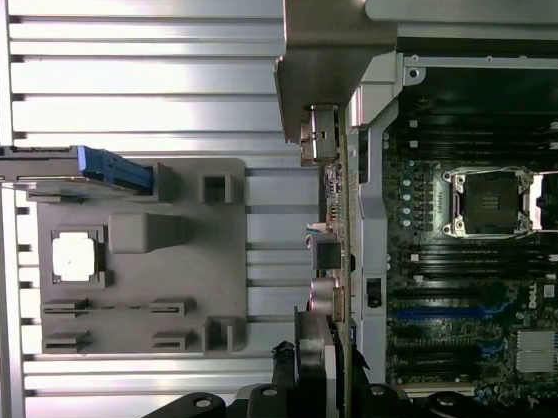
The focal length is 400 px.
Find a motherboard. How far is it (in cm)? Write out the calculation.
Position in the image: (504, 237)
Opposite edges: (501, 115), (501, 404)
Apparent span = 404 − 115 = 289 px
True span ≈ 30.8 cm
Distance = focal length × true span / apparent span = 400 × 30.8 / 289 = 42.6 cm
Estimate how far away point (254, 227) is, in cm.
42.7
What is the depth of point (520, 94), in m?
0.329
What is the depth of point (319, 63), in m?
0.101
